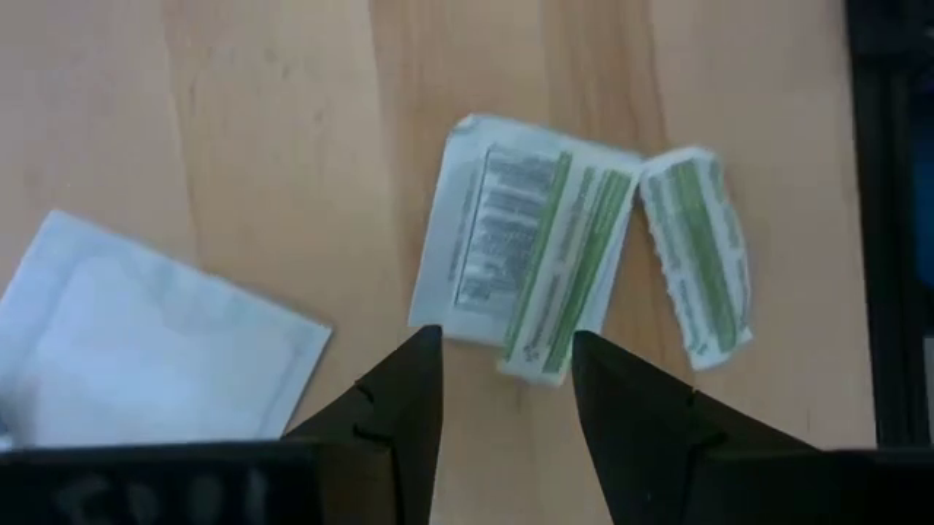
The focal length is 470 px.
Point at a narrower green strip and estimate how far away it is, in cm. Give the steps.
Position in the image: (698, 255)
Endpoints: (671, 150), (732, 353)
Apparent size = √((732 − 671)² + (353 − 150)²) = 212 px
Physical size ≈ 6.1 cm
Depth = focal length × physical size / apparent size = 470 × 6.1 / 212 = 13.5 cm
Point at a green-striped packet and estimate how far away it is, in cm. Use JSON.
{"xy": [564, 269], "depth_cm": 12.4}
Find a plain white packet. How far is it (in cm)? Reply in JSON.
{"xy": [146, 343], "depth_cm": 10.6}
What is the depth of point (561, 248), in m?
0.124
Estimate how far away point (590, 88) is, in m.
0.125
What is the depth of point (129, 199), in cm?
10.5
